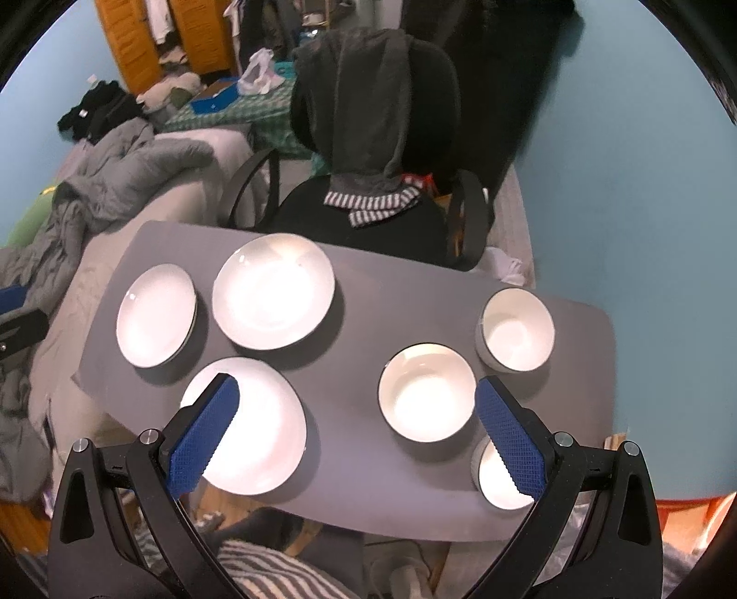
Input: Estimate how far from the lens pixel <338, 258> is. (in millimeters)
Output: 413 millimeters or so.
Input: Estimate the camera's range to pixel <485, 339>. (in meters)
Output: About 0.322 meters from the camera.
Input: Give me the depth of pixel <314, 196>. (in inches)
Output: Maybe 29.0 inches.
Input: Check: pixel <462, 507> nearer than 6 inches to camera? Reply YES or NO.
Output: NO
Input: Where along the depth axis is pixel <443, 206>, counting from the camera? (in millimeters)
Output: Maybe 723 millimeters.
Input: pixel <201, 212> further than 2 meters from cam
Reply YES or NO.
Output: NO
